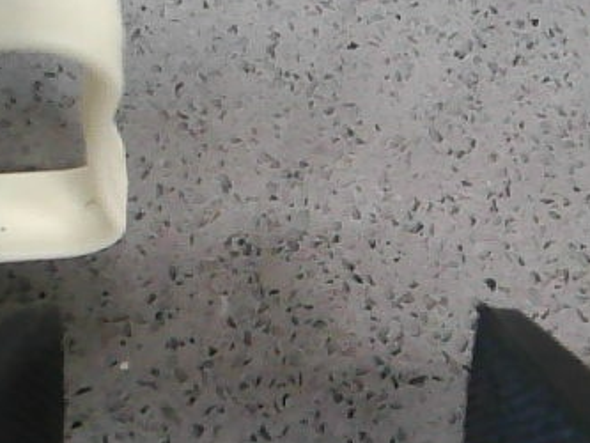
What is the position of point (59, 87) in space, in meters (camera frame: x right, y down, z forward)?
(-0.054, -0.031, 0.199)

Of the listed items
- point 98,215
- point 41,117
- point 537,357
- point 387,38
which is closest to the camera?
point 537,357

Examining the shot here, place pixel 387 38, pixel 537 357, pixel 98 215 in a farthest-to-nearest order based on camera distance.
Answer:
pixel 387 38, pixel 98 215, pixel 537 357

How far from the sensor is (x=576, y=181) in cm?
21.0

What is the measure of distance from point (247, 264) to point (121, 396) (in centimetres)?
3.8

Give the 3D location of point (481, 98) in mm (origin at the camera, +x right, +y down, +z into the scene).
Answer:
(46, -30, 215)

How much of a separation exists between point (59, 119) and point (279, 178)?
0.052 meters

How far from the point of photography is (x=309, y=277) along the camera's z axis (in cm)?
19.0

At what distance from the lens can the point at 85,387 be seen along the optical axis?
173mm

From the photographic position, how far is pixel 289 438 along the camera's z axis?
0.176 m

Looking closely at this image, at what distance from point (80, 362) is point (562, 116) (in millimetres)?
128

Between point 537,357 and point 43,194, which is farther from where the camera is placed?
point 43,194

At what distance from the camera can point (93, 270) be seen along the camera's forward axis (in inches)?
7.20

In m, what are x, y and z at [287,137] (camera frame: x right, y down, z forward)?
(-0.002, -0.020, 0.203)

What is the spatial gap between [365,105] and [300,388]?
7.0 centimetres

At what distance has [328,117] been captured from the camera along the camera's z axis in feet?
0.678

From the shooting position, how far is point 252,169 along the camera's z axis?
198 mm

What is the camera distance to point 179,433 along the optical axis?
0.173 meters

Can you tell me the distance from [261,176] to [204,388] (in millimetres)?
49

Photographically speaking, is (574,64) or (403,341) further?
(574,64)

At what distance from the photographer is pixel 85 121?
13.2 cm

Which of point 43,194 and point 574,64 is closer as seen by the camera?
point 43,194
